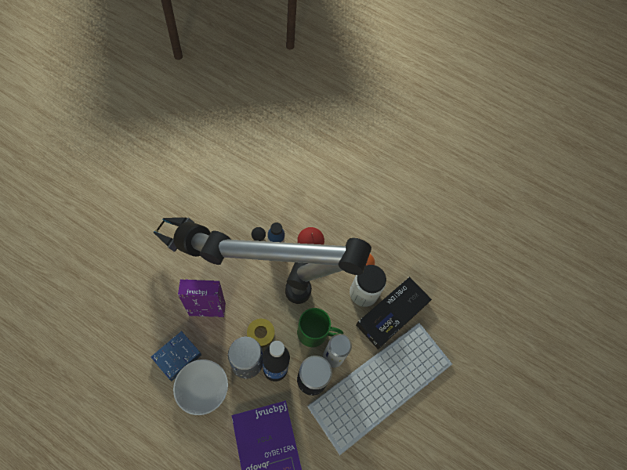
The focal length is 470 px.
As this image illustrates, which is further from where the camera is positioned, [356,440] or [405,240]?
[405,240]

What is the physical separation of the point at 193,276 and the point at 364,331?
0.47 m

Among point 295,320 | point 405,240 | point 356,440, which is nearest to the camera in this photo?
point 356,440

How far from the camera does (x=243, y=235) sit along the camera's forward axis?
51.52 inches

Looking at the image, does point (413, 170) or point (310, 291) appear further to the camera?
point (413, 170)

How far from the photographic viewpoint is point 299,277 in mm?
1107

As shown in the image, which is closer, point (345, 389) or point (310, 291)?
point (345, 389)

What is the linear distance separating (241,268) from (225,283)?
59mm

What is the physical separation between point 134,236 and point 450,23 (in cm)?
136.2

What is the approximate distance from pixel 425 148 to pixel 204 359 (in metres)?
0.92

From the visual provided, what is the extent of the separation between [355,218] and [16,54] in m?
1.22

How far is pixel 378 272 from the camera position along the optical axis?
3.818 ft

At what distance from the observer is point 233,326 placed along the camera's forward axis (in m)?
1.20

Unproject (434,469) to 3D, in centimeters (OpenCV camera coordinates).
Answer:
(28.0, 54.2, 108.9)

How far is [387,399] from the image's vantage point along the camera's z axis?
1.13m

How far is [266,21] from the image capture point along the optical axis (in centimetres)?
168.5

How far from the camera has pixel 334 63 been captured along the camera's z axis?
5.322 ft

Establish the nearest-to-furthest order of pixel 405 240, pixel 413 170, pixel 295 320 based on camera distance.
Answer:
1. pixel 295 320
2. pixel 405 240
3. pixel 413 170

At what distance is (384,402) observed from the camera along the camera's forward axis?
112.9cm

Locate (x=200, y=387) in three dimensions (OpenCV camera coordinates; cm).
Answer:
(-26.9, 36.2, 112.1)

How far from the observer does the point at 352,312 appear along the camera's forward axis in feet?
4.06

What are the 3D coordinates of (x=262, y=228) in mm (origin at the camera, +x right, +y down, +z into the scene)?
(-140, -18, 1287)

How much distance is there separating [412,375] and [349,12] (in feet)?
4.29
